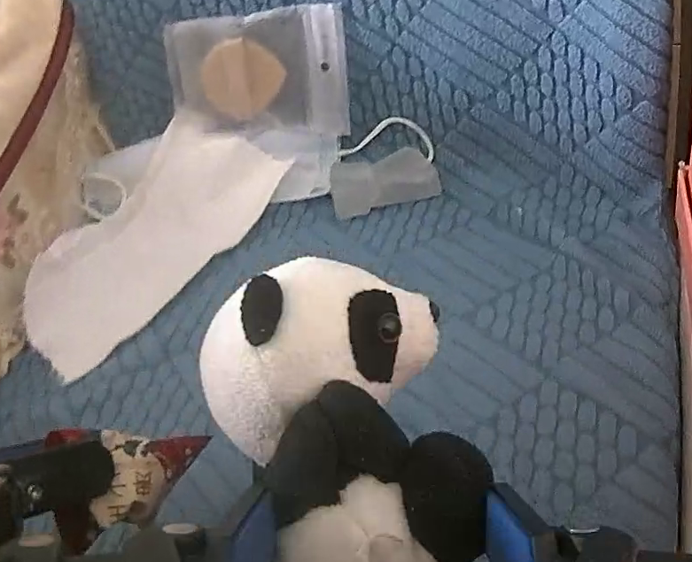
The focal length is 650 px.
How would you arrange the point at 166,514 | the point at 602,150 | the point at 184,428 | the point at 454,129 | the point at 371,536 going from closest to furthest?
the point at 371,536, the point at 166,514, the point at 184,428, the point at 602,150, the point at 454,129

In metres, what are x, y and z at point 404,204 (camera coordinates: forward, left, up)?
(0.382, -0.034, 0.045)

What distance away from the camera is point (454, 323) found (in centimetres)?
30.5

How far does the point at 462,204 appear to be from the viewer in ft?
1.222

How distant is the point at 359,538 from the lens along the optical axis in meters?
0.116

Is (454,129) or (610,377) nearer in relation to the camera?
(610,377)

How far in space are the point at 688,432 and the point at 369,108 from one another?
0.252 m

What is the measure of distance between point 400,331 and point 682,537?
6.37 inches

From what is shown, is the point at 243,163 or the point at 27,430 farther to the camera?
the point at 243,163

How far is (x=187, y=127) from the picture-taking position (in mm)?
405

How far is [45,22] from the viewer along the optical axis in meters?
0.369

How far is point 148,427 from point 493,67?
255 millimetres

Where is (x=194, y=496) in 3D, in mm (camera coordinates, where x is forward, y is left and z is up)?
(262, 65, -90)

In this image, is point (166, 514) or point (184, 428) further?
point (184, 428)

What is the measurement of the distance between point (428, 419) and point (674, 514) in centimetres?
10.9

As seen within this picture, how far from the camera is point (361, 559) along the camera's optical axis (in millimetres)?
115

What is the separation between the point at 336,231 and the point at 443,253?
2.64 inches

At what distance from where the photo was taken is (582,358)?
0.895 feet

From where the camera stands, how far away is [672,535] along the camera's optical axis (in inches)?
8.21

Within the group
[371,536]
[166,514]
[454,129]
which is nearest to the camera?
[371,536]

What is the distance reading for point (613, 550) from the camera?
3.21 inches

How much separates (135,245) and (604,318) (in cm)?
27.6

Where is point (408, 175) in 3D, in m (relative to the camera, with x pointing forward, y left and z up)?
(0.373, -0.036, 0.061)
